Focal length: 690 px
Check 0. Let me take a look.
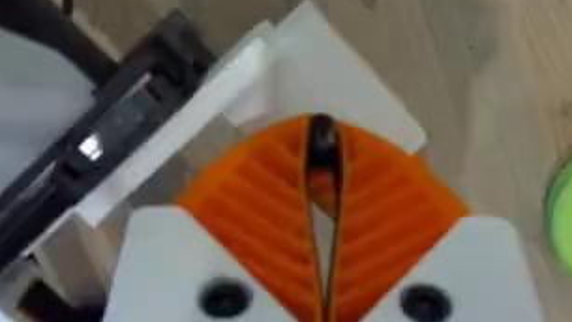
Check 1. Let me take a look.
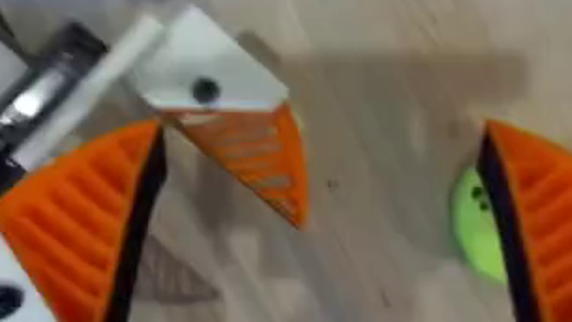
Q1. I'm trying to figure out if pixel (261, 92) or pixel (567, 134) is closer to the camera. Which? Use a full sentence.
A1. From the camera's viewpoint, the closer of pixel (261, 92) and pixel (567, 134) is pixel (261, 92).

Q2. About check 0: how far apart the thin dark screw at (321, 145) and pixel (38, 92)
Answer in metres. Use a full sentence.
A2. A straight line from the thin dark screw at (321, 145) to pixel (38, 92) would be 0.07 meters long.

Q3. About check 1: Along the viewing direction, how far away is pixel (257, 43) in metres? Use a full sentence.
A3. From the lens, pixel (257, 43) is about 0.42 meters away.

